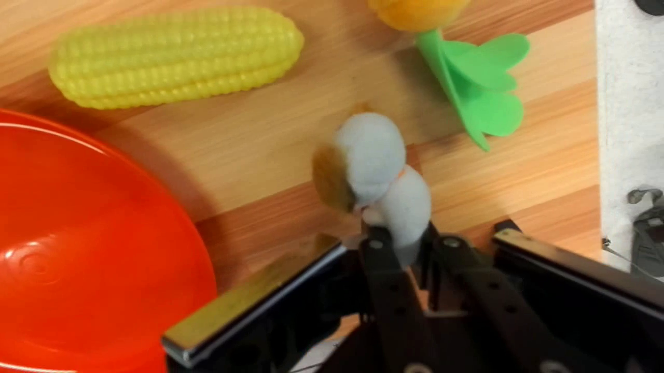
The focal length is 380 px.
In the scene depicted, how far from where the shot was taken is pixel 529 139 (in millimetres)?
187

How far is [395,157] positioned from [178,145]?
104 millimetres

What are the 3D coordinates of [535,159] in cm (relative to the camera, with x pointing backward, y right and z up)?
(-19.2, 10.3, 1.4)

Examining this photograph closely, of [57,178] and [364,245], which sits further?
[57,178]

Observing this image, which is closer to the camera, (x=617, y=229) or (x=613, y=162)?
(x=613, y=162)

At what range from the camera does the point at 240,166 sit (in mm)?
185

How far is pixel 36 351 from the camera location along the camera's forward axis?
0.228 meters

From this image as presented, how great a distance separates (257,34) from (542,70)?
0.126 meters

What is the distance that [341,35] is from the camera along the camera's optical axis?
0.526 feet

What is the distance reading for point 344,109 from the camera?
0.175 metres

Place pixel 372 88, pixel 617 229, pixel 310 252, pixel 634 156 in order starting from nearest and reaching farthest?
pixel 310 252 → pixel 372 88 → pixel 634 156 → pixel 617 229

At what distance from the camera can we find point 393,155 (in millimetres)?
136

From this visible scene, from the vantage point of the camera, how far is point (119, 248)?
0.661 ft

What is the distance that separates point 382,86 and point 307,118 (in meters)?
0.037

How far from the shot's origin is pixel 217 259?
0.692 feet

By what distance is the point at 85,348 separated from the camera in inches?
9.11

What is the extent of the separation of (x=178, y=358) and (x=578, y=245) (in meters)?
0.219

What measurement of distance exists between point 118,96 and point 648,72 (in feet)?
2.871

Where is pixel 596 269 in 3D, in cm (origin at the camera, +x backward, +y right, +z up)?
(-11.3, 7.8, -2.4)

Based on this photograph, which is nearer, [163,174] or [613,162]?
[163,174]

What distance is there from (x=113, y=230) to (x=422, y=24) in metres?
0.176

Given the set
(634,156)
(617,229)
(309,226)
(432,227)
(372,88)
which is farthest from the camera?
(617,229)

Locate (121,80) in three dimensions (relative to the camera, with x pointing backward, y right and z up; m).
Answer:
(-0.138, -0.076, 0.039)
